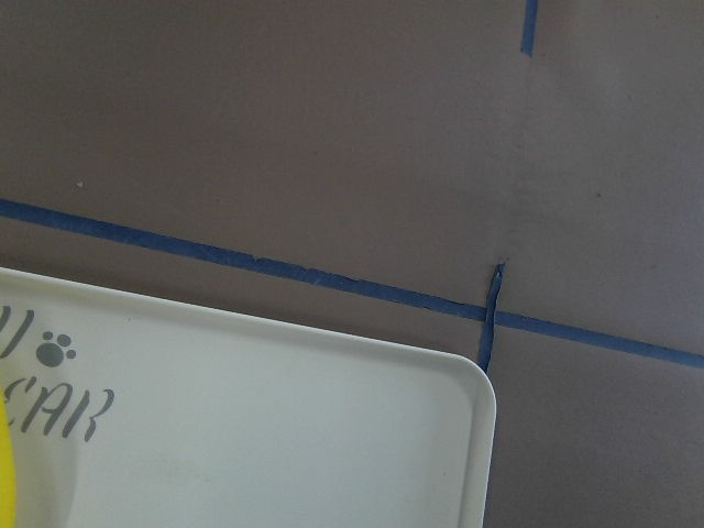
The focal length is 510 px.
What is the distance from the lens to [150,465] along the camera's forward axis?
289 mm

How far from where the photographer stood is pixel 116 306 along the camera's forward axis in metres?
0.295

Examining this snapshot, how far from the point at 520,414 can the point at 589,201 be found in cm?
16.9

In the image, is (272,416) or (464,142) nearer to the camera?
(272,416)

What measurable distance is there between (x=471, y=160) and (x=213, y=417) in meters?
0.246

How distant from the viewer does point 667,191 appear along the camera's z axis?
0.412 metres

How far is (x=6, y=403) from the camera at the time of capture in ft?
0.901

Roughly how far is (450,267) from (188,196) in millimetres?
179

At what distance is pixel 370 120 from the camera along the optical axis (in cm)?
35.4

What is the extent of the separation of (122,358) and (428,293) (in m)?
0.194

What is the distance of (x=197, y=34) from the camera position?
330 millimetres

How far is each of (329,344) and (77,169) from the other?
0.602 feet

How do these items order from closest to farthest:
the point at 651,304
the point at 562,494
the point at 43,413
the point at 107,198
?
the point at 43,413 → the point at 107,198 → the point at 562,494 → the point at 651,304

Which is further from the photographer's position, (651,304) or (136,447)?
(651,304)

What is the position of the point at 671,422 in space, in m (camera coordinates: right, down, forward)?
(0.241, 0.118, 0.385)

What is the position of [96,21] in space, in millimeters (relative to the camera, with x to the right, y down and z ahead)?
(-159, -152, 315)

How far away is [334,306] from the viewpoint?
0.330 metres

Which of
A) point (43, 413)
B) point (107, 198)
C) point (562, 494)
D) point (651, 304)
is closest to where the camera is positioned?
point (43, 413)

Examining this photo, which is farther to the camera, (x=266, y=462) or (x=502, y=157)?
(x=502, y=157)

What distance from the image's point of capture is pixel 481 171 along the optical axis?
0.371 m

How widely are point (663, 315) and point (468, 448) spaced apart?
0.635 ft

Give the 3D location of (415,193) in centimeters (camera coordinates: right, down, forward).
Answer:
(4.4, -5.1, 35.5)

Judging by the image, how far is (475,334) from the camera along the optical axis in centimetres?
35.3
